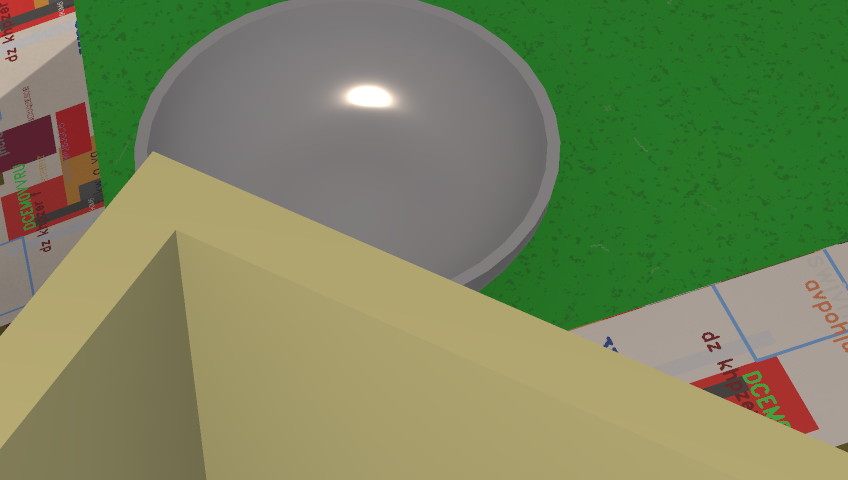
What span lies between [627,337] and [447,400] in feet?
0.638

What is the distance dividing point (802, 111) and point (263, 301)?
273mm

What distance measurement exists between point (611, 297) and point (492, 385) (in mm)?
225

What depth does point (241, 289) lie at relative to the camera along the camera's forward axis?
0.482 metres

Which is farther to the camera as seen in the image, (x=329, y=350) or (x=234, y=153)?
(x=234, y=153)

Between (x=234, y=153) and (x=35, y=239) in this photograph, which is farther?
(x=234, y=153)

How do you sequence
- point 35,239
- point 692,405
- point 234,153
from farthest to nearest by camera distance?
point 234,153, point 35,239, point 692,405

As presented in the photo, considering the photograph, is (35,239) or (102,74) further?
(102,74)

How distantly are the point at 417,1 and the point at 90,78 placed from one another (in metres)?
0.088

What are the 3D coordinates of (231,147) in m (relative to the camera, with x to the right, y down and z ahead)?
(-0.047, -0.022, 0.707)

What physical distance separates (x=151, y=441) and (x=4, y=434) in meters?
0.055

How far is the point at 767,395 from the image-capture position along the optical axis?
2.141ft

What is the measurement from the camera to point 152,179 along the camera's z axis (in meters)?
0.487

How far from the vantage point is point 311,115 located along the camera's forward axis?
716 millimetres

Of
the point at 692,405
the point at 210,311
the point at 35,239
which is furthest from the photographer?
the point at 35,239

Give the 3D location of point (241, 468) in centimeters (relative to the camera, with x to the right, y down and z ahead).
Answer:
(-3.3, 4.1, 52.6)

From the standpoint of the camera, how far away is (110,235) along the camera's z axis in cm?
47.9

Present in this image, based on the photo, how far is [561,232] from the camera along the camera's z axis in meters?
0.699

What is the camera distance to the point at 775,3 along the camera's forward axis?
74.6 cm

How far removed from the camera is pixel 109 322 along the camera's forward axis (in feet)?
1.544

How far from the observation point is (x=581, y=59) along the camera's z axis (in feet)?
2.411

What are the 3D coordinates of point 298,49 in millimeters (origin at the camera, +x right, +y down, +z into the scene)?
(-31, -47, 714)

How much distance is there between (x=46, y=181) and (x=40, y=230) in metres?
0.015
